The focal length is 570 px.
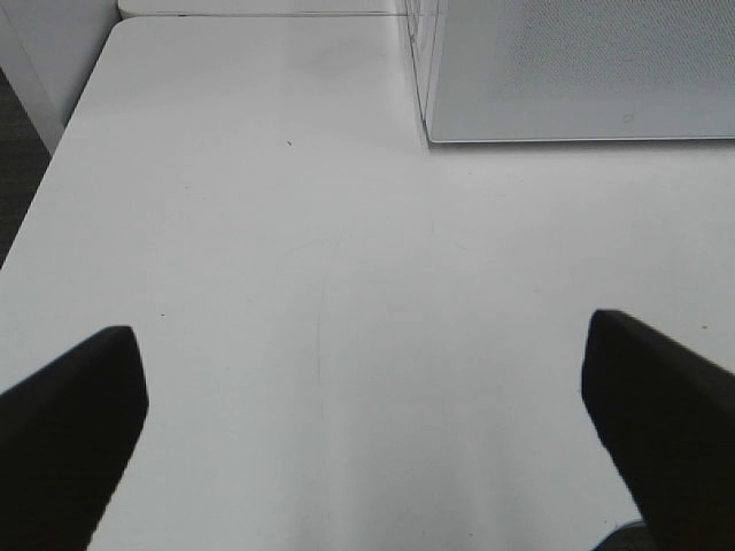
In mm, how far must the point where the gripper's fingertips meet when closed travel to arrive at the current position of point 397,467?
255

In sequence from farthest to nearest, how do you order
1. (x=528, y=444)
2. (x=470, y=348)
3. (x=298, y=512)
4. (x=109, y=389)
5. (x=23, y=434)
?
(x=470, y=348), (x=528, y=444), (x=298, y=512), (x=109, y=389), (x=23, y=434)

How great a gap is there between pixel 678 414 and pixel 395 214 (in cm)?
40.1

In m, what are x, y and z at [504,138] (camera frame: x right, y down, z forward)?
(0.129, -0.103, 0.525)

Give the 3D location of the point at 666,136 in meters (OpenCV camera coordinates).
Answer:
(0.277, -0.105, 0.527)

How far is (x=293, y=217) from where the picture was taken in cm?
48.4

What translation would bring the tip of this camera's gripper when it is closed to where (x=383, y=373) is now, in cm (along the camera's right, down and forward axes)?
(1.2, 5.4, 27.3)

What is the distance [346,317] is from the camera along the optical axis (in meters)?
0.422

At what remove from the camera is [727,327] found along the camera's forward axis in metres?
0.422

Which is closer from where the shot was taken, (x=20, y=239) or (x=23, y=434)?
(x=23, y=434)

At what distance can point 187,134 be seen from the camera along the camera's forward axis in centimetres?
54.8

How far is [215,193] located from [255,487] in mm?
257

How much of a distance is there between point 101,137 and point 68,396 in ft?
1.677

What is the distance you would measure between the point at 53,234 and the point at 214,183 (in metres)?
0.135

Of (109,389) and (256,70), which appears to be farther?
(256,70)

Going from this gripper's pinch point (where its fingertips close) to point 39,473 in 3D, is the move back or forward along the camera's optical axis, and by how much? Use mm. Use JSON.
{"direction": "back", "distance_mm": 35}

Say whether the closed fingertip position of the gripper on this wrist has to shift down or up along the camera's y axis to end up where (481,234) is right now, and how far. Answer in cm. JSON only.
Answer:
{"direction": "up", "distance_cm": 4.5}

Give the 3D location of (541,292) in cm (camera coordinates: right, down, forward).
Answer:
(13.6, 3.2, 43.9)

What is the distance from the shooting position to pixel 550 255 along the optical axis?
462mm

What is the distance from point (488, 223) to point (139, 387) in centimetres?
39.6

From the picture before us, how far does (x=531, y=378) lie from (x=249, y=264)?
0.748ft

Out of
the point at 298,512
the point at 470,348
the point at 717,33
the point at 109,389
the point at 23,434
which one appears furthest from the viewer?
the point at 717,33

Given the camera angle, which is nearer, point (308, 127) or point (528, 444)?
point (528, 444)

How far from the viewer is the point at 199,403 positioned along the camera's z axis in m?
0.378

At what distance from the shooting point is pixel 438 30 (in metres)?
0.461

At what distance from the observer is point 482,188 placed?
0.508m

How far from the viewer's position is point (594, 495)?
13.61 inches
